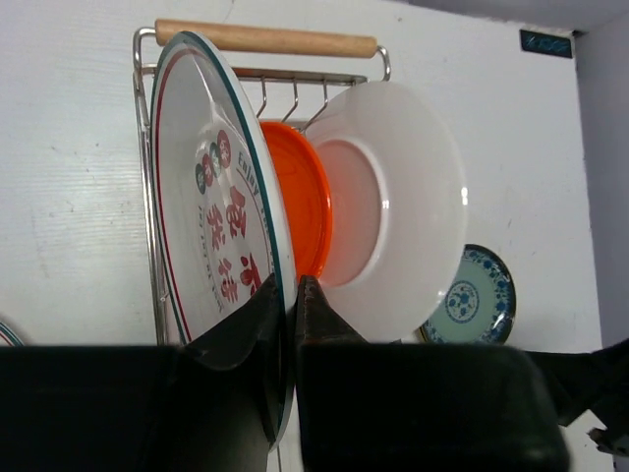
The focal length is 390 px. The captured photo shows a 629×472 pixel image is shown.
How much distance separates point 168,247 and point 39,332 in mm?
209

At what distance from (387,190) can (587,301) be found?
51.5 centimetres

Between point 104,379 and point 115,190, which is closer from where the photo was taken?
point 104,379

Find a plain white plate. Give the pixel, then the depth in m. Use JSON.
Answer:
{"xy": [393, 206], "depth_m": 0.242}

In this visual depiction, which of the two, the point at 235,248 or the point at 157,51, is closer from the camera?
the point at 235,248

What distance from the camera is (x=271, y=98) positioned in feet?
1.40

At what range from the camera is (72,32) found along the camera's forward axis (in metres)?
0.36

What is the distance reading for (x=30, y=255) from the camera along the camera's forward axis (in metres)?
0.34

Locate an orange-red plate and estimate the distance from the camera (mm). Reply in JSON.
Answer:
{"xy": [300, 197], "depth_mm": 287}

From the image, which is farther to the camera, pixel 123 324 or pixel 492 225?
pixel 492 225

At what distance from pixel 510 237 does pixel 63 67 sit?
56.5cm

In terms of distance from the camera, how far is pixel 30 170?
347 millimetres

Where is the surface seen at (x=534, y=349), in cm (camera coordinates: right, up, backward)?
(32.0, -15.4, -53.8)

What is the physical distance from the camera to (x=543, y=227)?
555 mm

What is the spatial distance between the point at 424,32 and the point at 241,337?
0.54 metres

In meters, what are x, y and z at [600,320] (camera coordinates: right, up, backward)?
(0.467, -0.128, -0.608)

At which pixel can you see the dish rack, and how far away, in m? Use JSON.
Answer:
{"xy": [265, 39], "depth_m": 0.237}

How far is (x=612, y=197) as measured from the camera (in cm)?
60.1

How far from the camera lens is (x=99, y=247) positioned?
363 mm

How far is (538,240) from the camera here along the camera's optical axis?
1.806 ft
